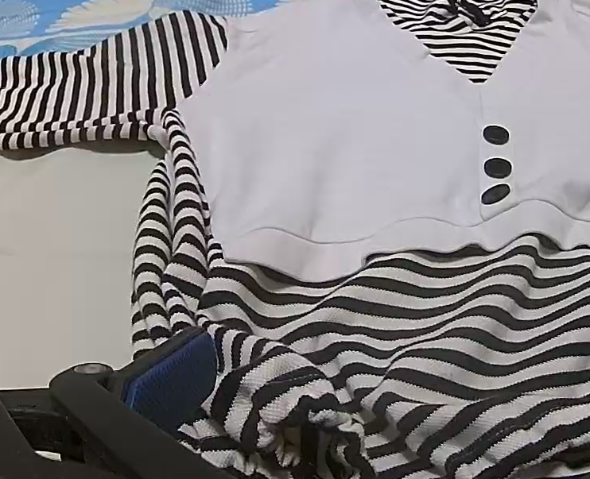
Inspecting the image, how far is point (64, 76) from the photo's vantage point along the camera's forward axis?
1.673ft

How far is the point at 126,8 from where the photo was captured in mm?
685

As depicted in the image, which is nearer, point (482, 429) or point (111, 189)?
point (482, 429)

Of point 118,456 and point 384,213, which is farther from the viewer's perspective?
point 384,213

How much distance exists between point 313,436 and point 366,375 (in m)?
0.04

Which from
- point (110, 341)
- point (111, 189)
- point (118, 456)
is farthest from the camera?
point (111, 189)

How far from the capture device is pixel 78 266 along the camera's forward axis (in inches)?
14.86

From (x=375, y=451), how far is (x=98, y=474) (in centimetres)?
19.3

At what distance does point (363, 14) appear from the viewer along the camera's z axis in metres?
0.53

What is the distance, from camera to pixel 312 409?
231 mm

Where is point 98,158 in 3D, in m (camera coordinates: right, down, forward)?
(-0.162, -0.063, 0.463)

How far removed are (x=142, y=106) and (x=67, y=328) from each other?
0.21 m

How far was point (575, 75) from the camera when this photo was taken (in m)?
0.42

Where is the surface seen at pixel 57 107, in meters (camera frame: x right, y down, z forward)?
(-0.214, -0.110, 0.486)

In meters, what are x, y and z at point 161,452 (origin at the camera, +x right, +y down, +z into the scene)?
(-0.019, 0.029, 0.075)

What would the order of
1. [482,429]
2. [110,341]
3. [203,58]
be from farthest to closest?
[203,58] > [110,341] > [482,429]

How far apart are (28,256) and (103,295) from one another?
79mm

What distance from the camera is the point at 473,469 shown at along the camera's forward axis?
224 mm

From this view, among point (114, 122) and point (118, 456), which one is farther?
point (114, 122)

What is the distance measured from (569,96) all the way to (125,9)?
54.2 centimetres

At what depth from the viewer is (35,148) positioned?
0.48 meters

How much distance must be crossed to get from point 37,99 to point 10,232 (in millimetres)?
150

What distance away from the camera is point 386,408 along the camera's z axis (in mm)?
244
